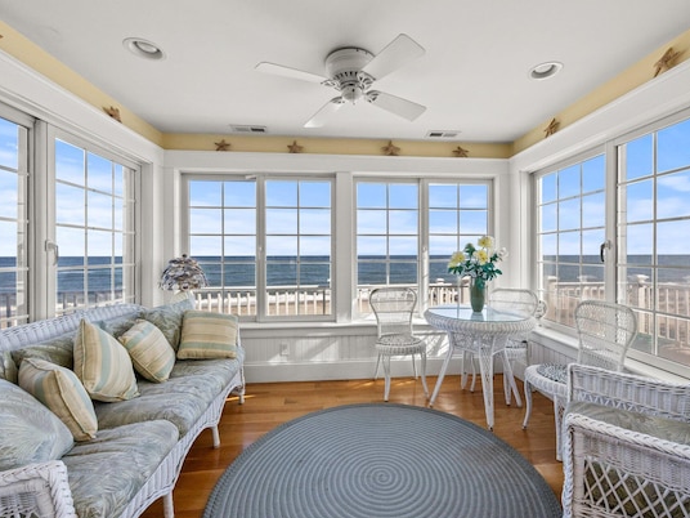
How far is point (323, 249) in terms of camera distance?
3743mm

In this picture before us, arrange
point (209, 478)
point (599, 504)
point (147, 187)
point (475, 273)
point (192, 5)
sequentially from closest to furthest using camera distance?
point (599, 504) < point (192, 5) < point (209, 478) < point (475, 273) < point (147, 187)

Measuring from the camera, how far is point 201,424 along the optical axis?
83.3 inches

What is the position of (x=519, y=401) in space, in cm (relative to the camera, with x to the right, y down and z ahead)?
(145, 117, 283)

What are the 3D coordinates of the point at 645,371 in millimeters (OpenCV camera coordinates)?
(1878, 701, 2073)

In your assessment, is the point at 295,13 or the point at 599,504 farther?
the point at 295,13

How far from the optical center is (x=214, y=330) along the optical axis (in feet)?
9.05

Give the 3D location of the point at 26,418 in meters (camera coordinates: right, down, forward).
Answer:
(-1.13, 0.56, 1.35)

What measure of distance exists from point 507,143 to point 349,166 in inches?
67.3

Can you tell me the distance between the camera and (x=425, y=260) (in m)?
3.73

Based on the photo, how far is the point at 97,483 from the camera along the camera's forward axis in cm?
126

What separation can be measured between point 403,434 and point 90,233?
108 inches

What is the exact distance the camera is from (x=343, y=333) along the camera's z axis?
11.5 feet

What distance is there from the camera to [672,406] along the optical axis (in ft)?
4.98

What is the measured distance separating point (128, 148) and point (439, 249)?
299cm

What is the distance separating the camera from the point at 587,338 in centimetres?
233

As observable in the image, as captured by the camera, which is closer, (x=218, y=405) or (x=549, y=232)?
(x=218, y=405)

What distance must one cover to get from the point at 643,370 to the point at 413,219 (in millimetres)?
2298

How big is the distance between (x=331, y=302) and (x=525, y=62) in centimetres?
267

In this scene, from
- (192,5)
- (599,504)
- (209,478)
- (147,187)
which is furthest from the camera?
(147,187)

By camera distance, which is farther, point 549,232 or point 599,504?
point 549,232

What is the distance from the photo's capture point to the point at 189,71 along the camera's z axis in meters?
2.31

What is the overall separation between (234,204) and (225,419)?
6.65 feet
